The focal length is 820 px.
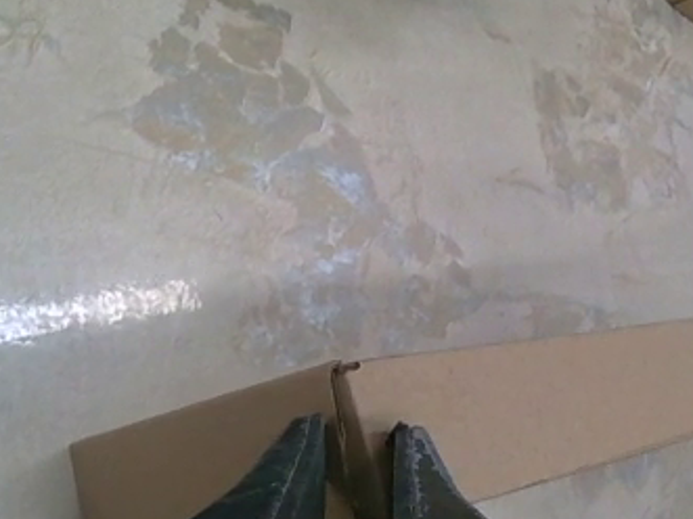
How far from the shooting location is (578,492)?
37.8 cm

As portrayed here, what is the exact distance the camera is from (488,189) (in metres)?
0.388

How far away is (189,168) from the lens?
29.1 cm

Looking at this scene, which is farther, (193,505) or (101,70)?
(101,70)

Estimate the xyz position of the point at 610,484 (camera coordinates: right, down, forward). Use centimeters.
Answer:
(13.2, 11.3, 39.4)

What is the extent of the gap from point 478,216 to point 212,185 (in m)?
0.137

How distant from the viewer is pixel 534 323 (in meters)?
0.386

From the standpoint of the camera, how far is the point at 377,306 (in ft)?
1.079

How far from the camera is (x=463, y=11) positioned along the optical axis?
0.409 metres

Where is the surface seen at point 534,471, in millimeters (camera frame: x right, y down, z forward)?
(39, 45, 166)

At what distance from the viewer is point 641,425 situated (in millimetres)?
193

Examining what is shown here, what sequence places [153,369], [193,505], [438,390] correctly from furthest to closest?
[153,369] > [193,505] > [438,390]

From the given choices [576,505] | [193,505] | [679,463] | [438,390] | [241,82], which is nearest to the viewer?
[438,390]

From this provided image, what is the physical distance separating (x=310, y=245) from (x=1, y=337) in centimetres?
11.8

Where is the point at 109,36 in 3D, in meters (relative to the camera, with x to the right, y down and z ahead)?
(-0.079, -0.075, 0.285)

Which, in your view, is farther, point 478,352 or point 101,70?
point 101,70

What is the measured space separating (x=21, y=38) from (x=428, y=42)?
0.616 feet

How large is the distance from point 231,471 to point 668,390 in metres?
0.113

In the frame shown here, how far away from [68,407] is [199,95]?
4.76 inches

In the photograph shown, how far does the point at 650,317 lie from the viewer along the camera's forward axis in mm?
451

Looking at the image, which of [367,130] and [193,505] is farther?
[367,130]

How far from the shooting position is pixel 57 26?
0.275 m

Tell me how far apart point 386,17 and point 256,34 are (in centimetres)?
7.5
